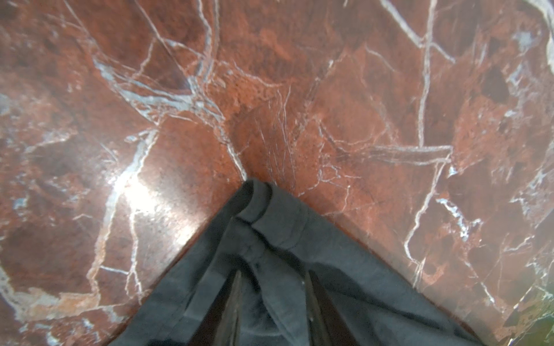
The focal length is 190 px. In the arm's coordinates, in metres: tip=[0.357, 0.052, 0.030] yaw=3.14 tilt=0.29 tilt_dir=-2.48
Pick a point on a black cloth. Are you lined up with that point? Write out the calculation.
Black cloth: pixel (387, 306)
Where the gripper would land: (265, 252)
Error right in the image ≈ 0.092 m
Error up in the image ≈ -0.059 m
Image right, in the arm's axes = (cos(yaw), sin(yaw)) = (cos(3.14), sin(3.14)) = (-1.000, 0.002)
Image up, in the arm's axes = (-sin(yaw), cos(yaw)) = (-0.002, -1.000)
Move = error right × image right + error up × image up = 0.092 × (-1.000, 0.002) + (-0.059) × (-0.002, -1.000) = (-0.092, 0.059) m
Goal = tip + move = (0.357, 0.052) + (-0.092, 0.059) = (0.265, 0.111) m
Distance to move = √((-0.092)² + 0.059²) = 0.109 m
Lined up (within 0.02 m)? 0.109 ≥ 0.02, so no
